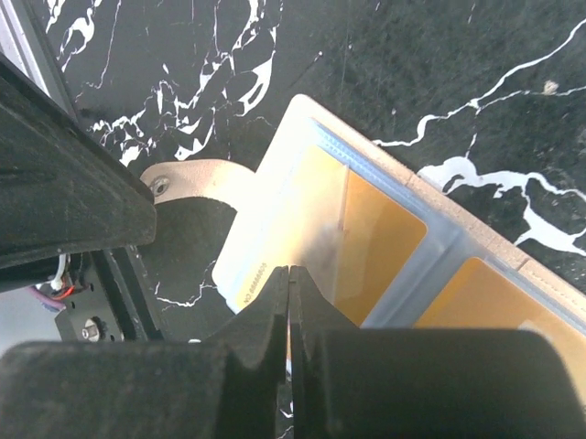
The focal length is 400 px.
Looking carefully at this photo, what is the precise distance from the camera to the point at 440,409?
0.032 metres

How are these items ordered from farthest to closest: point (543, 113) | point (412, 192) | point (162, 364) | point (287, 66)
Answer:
point (287, 66), point (412, 192), point (543, 113), point (162, 364)

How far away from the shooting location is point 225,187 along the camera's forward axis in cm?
19.1

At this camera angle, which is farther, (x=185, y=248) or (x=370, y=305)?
(x=185, y=248)

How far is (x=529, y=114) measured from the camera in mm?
113

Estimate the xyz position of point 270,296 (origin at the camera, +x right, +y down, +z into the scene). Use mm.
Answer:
(-6, 22, 114)

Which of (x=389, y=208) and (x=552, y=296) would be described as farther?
(x=389, y=208)

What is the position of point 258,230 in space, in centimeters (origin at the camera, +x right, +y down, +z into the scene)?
(-1.5, 0.5, 17.6)

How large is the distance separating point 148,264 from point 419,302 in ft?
0.564

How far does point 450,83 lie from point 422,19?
23mm

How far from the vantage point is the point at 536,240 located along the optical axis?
4.61 inches

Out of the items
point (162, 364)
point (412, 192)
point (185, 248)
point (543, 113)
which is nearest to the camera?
point (162, 364)

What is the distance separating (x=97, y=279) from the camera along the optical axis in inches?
10.93

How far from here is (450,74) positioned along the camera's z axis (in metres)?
0.125

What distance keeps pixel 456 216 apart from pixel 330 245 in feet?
0.158

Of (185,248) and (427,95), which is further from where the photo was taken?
(185,248)

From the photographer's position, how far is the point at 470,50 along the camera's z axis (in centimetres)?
12.0

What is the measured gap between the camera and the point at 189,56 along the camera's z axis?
194 millimetres

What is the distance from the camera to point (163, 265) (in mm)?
235

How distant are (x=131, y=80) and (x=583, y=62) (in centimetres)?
21.3

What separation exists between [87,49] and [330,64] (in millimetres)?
184

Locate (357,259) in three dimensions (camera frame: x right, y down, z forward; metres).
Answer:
(0.024, 0.015, 0.148)

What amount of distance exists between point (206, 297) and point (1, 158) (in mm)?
132
